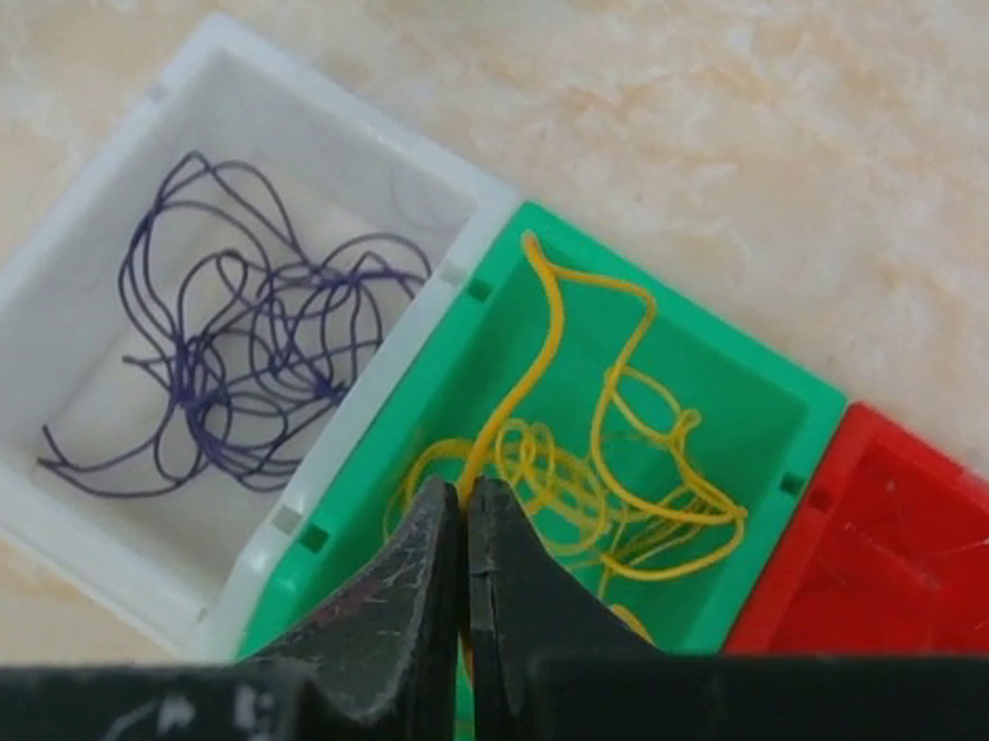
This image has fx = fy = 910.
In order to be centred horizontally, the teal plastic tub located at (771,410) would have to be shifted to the left.
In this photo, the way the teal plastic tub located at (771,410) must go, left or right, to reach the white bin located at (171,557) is left.
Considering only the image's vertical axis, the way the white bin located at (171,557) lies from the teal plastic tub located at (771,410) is down.
